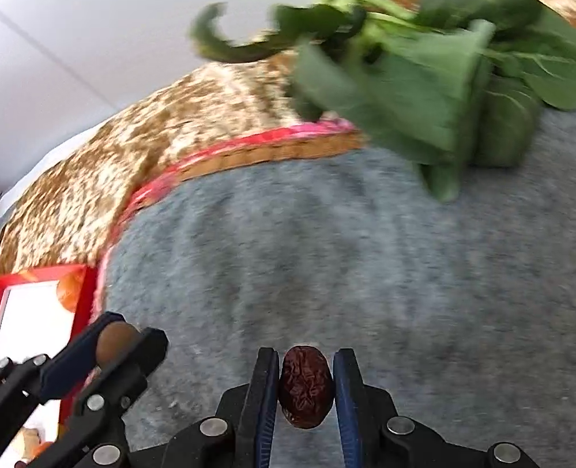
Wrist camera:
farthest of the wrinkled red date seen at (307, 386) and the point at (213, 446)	The wrinkled red date seen at (307, 386)
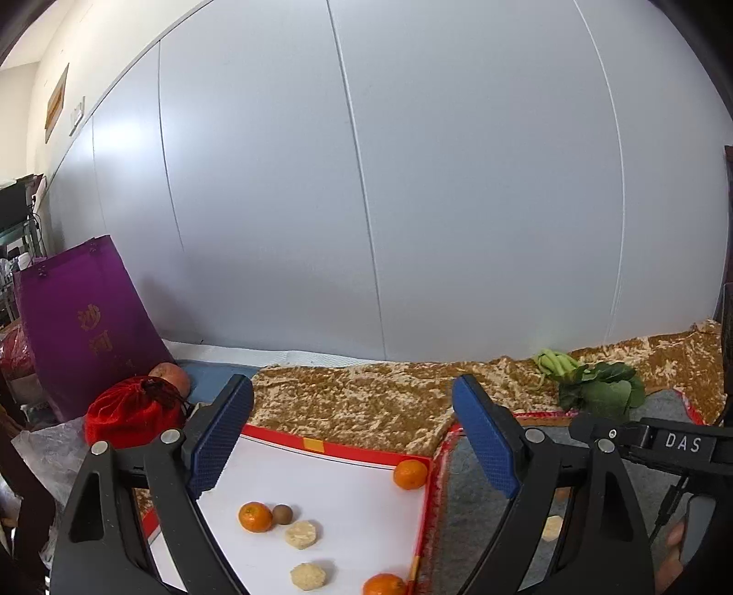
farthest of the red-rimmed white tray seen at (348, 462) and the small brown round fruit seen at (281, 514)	The red-rimmed white tray
